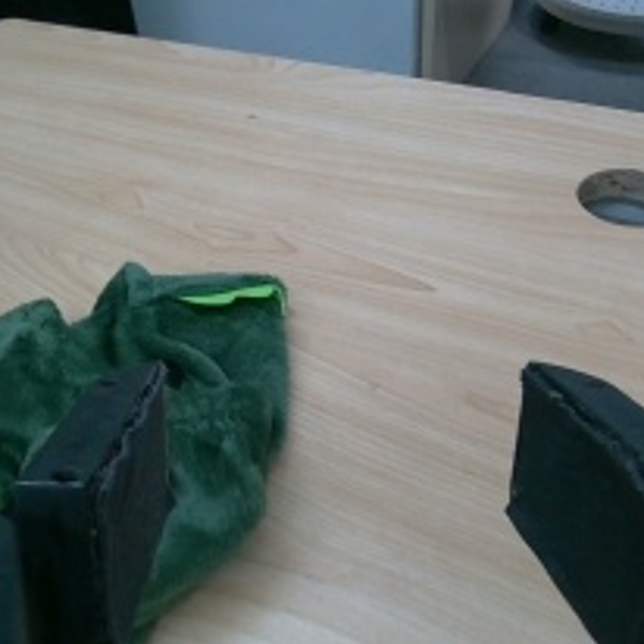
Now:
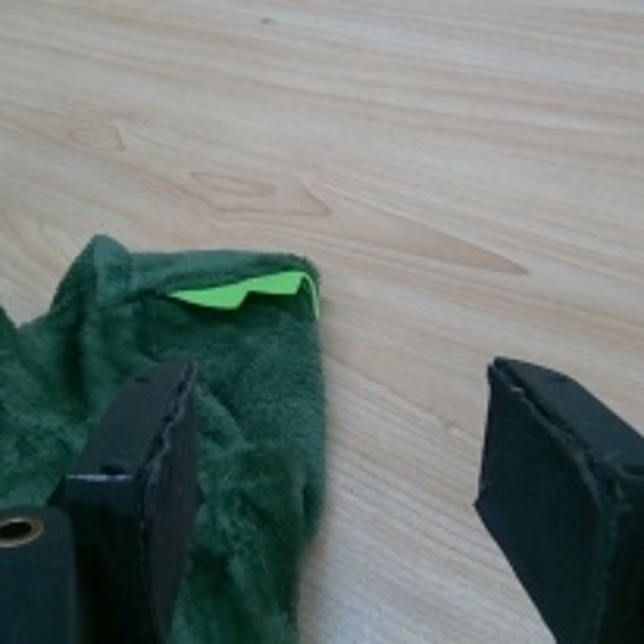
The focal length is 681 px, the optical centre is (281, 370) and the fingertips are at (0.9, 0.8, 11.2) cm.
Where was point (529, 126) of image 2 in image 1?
[443, 193]
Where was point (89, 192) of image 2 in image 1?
[116, 237]
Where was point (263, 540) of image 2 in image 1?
[241, 434]
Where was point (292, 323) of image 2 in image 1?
[266, 317]
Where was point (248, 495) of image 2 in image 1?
[235, 410]
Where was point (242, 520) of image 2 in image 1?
[232, 421]
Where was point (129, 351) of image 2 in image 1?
[153, 334]
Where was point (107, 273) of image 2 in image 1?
[136, 285]
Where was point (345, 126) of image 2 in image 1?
[308, 192]
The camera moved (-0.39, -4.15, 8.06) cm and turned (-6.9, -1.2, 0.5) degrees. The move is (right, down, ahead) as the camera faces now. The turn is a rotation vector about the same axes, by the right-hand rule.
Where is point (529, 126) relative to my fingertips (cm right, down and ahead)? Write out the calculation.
Same point in image 1: (443, 193)
Lens distortion: small
With the camera's turn undone = (443, 193) rotated by (6.9, 1.2, -0.5) degrees = (463, 99)
Shift in x = 463 - 529 = -66 px
Pixels from centre = 463 - 281 = 182 px
Depth = (focal length * move right - pixels from centre * move ahead) / shift = (681 * (-0.39) - 182 * 8.06) / (-66) = (-265.59 - 1466.92) / (-66) = -1732.51 / (-66) = 26.3 cm
Right of the camera = (x - centre x) * depth / focal length = (529 - 281) * 26.3 / 681 = 9.6 cm
Down from the camera = (y - centre y) * depth / focal length = (126 - 370) * 26.3 / 681 = -9.4 cm
Offset = (right, down, depth) - fingertips = (9.6, -9.4, 26.3) - (0.9, 0.8, 11.2) = (8.7, -10.2, 15.1) cm
Between the fingers? no
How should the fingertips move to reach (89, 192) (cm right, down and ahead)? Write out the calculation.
Same point in image 1: (116, 237)
Lens distortion: small
With the camera's turn undone = (116, 237) rotated by (6.9, 1.2, -0.5) degrees = (125, 152)
Shift in y = 152 - 192 = -40 px
Pixels from centre = 152 - 370 = -218 px
Depth = (focal length * move down - pixels from centre * move ahead) / shift = (681 * (-4.15) - (-218) * 8.06) / (-40) = (-2826.15 - (-1757.08)) / (-40) = -1069.07 / (-40) = 26.7 cm
Right of the camera = (x - centre x) * depth / focal length = (89 - 281) * 26.7 / 681 = -7.5 cm
Down from the camera = (y - centre y) * depth / focal length = (192 - 370) * 26.7 / 681 = -7.0 cm
Offset = (right, down, depth) - fingertips = (-7.5, -7.0, 26.7) - (0.9, 0.8, 11.2) = (-8.4, -7.8, 15.5) cm
Between the fingers? no
